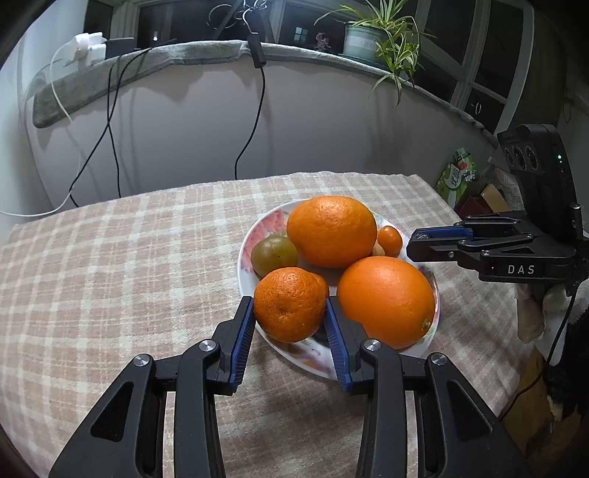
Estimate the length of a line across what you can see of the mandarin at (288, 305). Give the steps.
True size ≈ 4.0 cm
Edge pixels: (280, 342), (297, 267)
Apparent size = √((297 - 280)² + (342 - 267)²) = 77 px
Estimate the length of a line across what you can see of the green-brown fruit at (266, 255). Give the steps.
True size ≈ 3.2 cm
Edge pixels: (250, 261), (294, 245)
Apparent size = √((294 - 250)² + (261 - 245)²) = 47 px
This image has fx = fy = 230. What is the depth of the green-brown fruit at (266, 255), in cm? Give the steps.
Depth = focal length × true size / apparent size = 230 × 3.2 / 47 = 15.7 cm
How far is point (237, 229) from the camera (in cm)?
23.3
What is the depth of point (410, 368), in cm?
6.7
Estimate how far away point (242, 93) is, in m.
0.330
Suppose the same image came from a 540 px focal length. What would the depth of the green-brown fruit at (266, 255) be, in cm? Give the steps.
Depth = focal length × true size / apparent size = 540 × 3.2 / 47 = 36.8 cm
